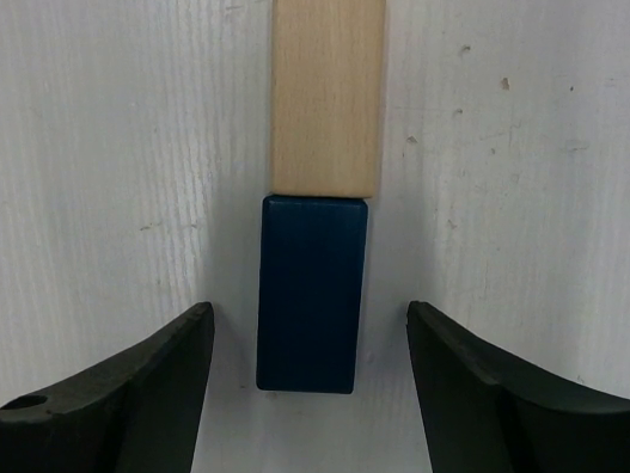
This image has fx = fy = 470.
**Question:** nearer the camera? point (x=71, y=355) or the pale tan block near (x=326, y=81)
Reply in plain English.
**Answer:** Closer: the pale tan block near (x=326, y=81)

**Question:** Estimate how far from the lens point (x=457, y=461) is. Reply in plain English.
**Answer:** Its depth is about 98 mm.

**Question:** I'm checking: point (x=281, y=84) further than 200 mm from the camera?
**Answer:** nope

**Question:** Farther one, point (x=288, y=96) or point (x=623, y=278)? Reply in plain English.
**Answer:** Point (x=623, y=278) lies farther out.

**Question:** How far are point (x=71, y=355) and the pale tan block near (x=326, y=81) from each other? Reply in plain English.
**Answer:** Roughly 119 mm.

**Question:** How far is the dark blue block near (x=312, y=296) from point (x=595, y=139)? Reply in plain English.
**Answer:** Just about 99 mm.

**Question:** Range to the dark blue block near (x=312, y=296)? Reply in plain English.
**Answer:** Its depth is about 137 mm.

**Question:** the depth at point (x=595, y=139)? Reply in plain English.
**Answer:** It's 142 mm away.

